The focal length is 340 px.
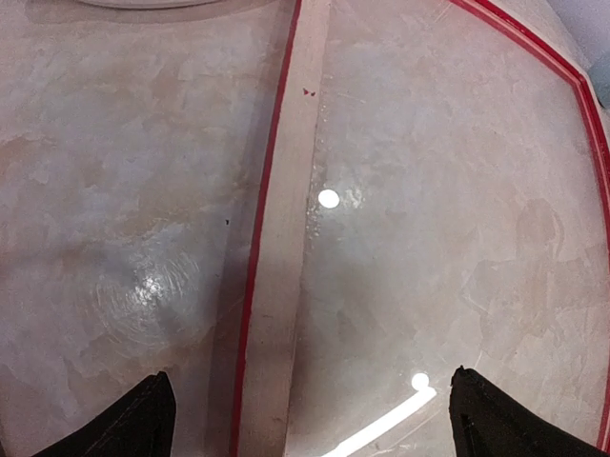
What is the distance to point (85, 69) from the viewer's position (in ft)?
0.41

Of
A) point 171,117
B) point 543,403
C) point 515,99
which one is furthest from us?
point 515,99

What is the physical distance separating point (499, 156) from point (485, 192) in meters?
0.04

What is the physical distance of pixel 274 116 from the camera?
0.14 metres

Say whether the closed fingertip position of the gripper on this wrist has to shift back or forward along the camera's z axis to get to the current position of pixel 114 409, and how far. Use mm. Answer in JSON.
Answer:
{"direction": "back", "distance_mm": 26}

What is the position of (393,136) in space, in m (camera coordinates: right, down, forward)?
(0.045, -0.047, 0.164)

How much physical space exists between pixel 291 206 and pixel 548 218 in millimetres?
193

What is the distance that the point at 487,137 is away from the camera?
191mm

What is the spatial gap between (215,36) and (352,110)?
8.0cm

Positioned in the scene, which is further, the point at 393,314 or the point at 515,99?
the point at 515,99

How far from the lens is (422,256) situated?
154mm

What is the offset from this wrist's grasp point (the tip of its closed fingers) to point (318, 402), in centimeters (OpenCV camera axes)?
(0.4, 1.9, 2.9)

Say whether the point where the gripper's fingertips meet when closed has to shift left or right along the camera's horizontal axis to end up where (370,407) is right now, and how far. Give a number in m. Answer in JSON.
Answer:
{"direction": "right", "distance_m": 0.026}

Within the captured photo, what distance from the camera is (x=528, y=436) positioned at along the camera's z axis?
52 mm

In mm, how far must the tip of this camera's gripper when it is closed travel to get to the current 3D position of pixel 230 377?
37

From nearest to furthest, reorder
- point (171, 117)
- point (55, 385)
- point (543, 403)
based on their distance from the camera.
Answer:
point (55, 385), point (171, 117), point (543, 403)

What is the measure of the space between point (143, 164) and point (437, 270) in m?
0.14

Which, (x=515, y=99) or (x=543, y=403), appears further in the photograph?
(x=515, y=99)

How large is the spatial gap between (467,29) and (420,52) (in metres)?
0.08

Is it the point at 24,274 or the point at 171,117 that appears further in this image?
the point at 171,117

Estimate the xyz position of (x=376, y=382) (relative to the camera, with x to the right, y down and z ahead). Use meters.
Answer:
(0.030, 0.066, 0.133)

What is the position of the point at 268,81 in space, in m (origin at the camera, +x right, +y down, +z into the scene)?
(-0.018, -0.070, 0.150)

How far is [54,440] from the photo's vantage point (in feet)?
0.29

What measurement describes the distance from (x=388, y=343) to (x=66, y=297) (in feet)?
0.44

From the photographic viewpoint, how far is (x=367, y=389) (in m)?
0.13

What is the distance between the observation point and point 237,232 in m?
0.13

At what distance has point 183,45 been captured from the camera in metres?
0.14
